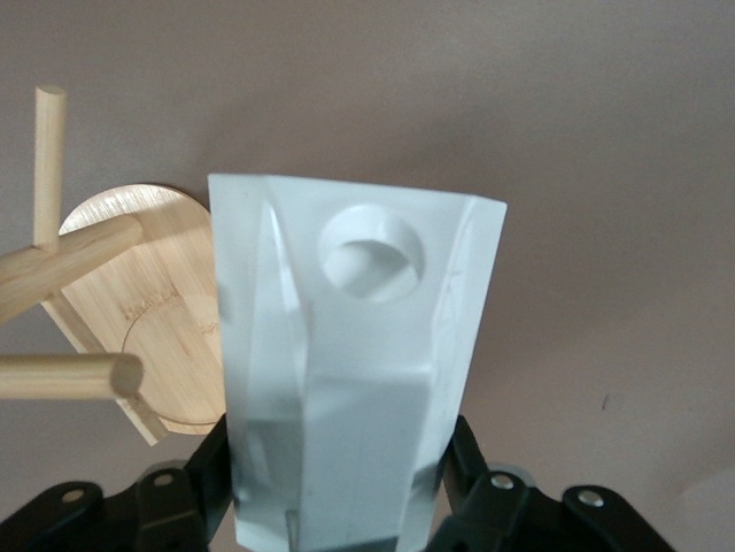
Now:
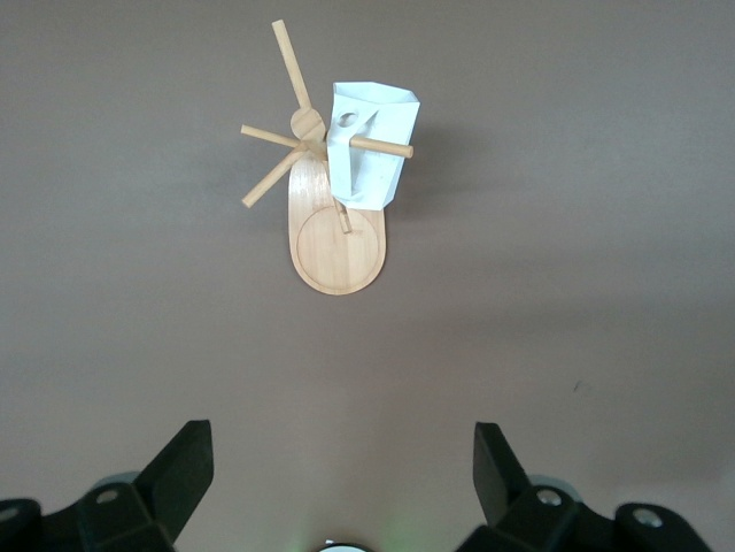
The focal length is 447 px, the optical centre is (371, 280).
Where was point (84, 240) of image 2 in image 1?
out of view
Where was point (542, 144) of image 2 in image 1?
[469, 78]
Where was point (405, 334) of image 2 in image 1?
hidden
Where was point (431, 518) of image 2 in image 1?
out of view
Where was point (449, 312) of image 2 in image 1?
hidden
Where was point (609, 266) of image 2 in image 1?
[612, 232]
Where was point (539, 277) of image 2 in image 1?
[520, 284]
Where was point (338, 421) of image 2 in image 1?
out of view
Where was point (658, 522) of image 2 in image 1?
on the gripper
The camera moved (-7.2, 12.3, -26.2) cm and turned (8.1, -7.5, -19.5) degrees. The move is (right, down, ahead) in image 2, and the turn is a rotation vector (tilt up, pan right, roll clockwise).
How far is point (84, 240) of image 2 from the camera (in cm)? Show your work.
Same point in image 1: out of view, so can't triangulate
Estimated depth ~ 64.8 cm
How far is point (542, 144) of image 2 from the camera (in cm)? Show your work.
Same point in image 1: (469, 78)
Lens distortion: small
Corrected for the turn = (469, 78) rotated by (-8.1, 7.5, 19.5) degrees = (578, 195)
Disparity in y = 195 - 144 = 51 px
Pixels from centre = 195 - 280 = -85 px
Depth = (focal length * move down - pixels from centre * move ahead) / disparity = (447 * 12.3 - (-85) * (-26.2)) / 51 = (5498.1 - 2227) / 51 = 3271.1 / 51 = 64.1 cm
